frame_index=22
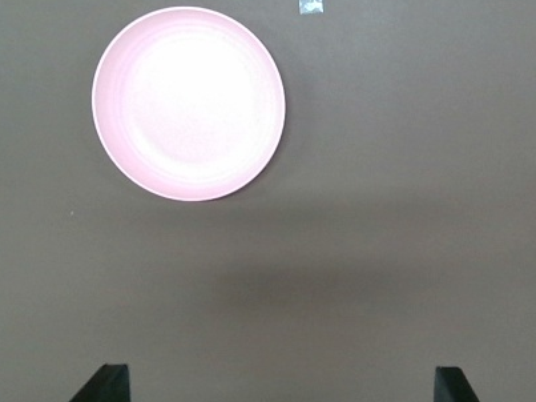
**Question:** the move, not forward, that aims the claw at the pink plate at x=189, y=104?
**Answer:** Slide 12.5 centimeters to the left and 11.1 centimeters up.

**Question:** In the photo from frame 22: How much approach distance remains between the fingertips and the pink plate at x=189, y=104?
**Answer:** The pink plate at x=189, y=104 is 39.1 centimeters ahead.

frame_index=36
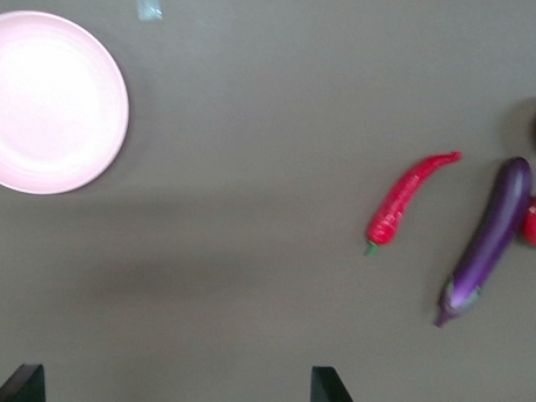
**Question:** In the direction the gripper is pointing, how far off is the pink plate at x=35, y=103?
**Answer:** Roughly 36.2 centimeters ahead of the tips.

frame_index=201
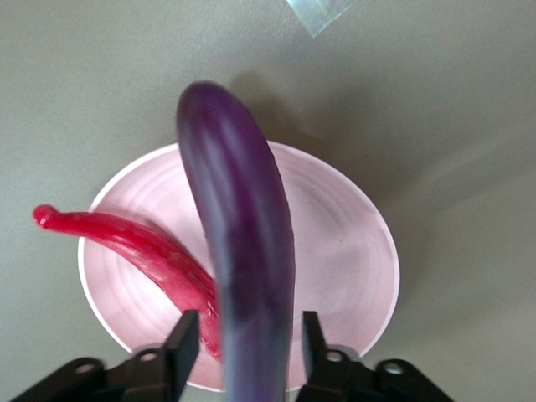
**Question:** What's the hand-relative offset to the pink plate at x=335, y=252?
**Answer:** About 5.1 centimeters to the right, 2.8 centimeters up and 4.5 centimeters forward.

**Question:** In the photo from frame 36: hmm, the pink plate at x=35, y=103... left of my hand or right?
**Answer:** The answer is left.

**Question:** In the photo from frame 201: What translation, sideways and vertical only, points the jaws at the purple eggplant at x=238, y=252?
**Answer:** You'd go 0.2 centimeters to the left and 4.8 centimeters up.

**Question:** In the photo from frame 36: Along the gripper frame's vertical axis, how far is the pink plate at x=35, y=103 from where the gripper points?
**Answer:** Moving 14.9 centimeters up aligns it.

